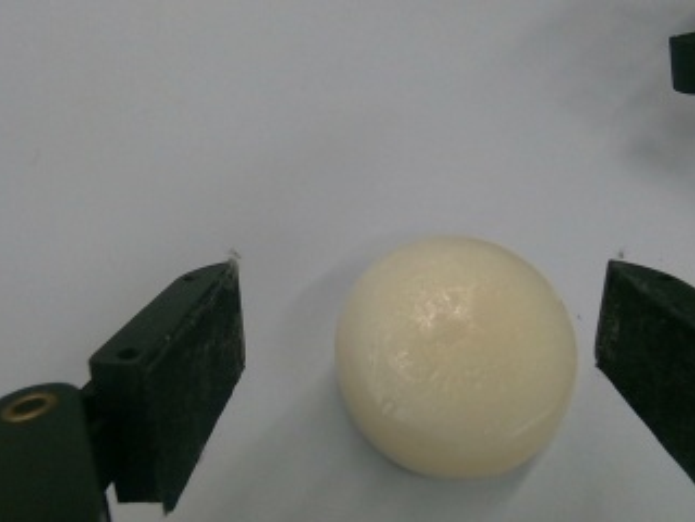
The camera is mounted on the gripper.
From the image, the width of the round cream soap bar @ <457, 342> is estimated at 0.06 m.
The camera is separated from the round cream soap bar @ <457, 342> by 0.12 m.
